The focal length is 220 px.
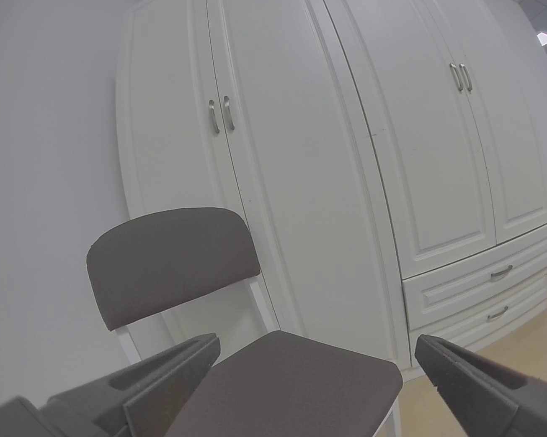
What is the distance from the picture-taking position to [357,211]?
0.573 metres

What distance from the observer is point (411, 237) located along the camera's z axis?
1.812 ft

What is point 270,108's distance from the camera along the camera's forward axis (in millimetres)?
592

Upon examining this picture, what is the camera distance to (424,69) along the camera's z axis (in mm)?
510

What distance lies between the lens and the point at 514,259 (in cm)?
47.2

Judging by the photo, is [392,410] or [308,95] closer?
[392,410]

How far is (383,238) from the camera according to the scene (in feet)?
1.856

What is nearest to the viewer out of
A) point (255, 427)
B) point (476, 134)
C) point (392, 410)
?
point (255, 427)

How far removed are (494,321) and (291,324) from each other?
79.0 cm

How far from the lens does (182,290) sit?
44.9cm

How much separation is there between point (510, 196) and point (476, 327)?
1.668ft

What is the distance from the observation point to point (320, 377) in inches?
12.32

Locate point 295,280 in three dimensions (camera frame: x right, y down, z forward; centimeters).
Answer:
(6.1, 17.9, 60.9)

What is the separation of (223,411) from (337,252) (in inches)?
18.38

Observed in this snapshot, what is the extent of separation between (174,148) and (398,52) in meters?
0.762

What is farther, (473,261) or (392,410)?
(473,261)

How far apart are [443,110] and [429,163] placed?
19.3 cm

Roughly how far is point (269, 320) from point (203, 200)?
0.384 m

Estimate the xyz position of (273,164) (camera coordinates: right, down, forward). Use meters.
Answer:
(-0.003, -0.148, 0.600)

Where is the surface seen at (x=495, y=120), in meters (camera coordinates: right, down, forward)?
(0.748, -0.367, 0.476)

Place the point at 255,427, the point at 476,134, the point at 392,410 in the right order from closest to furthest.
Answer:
the point at 255,427 → the point at 392,410 → the point at 476,134

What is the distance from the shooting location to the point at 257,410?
27.4 centimetres

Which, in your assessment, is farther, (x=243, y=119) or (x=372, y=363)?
(x=243, y=119)
